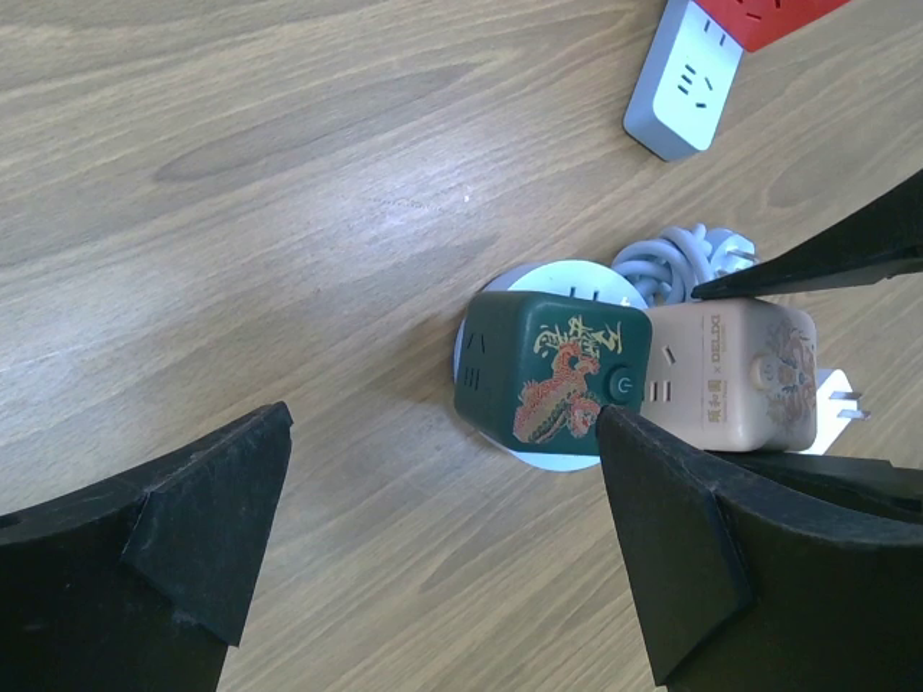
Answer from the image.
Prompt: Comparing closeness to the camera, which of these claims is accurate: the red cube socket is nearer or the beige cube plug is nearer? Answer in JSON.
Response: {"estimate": "the beige cube plug is nearer"}

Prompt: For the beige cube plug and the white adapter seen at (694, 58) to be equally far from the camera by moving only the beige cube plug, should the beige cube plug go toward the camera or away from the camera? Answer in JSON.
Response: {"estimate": "away from the camera"}

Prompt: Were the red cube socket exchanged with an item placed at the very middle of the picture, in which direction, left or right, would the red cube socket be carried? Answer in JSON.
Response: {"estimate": "left"}

